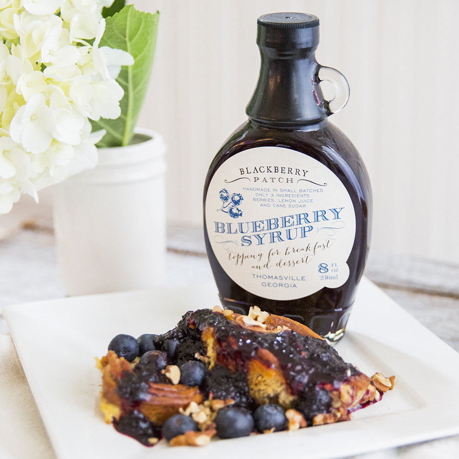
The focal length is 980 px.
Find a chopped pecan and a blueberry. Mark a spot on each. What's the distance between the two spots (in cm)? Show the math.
Chopped pecan: at (193, 438), depth: about 42.0 cm
Blueberry: at (233, 422), depth: about 42.8 cm
Gap across the image: about 1.8 cm
Depth gap = 42.8 - 42.0 = 0.8 cm
Distance = sqrt(gap across the image^2 + depth gap^2) = sqrt(1.8^2 + 0.8^2) = 2.0 cm
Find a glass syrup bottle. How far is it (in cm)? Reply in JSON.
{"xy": [288, 192], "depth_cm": 51.1}
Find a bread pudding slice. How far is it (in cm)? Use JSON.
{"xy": [235, 375], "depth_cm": 45.0}
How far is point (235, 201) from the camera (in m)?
0.523
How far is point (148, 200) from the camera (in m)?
0.626
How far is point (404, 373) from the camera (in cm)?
48.6
